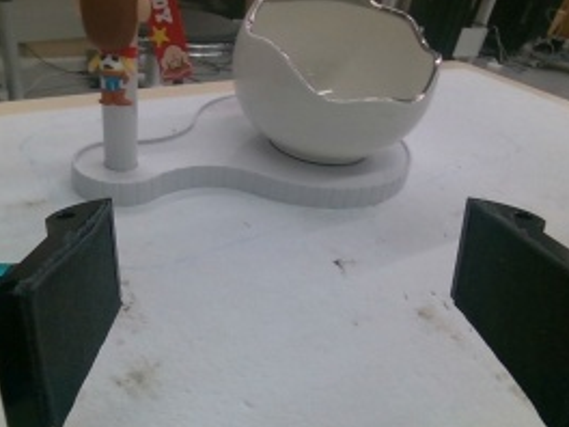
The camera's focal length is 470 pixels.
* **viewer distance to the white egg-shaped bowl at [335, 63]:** 36.4 centimeters.
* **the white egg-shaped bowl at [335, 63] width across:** 12.6 centimeters.
